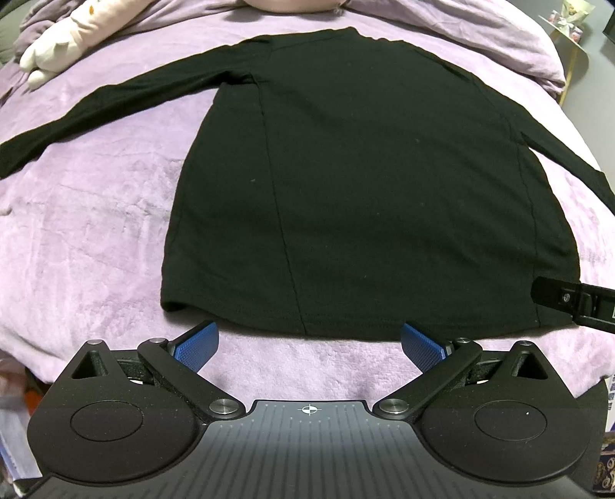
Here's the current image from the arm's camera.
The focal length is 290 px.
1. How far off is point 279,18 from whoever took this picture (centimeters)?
Its depth is about 49.8 cm.
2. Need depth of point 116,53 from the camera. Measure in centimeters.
Around 41.9 cm.
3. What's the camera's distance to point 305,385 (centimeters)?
Around 19.4 cm.
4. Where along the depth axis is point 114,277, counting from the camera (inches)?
Somewhere near 8.5 in.
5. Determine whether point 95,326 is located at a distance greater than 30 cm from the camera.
Nope.
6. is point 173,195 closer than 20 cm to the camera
Nope.
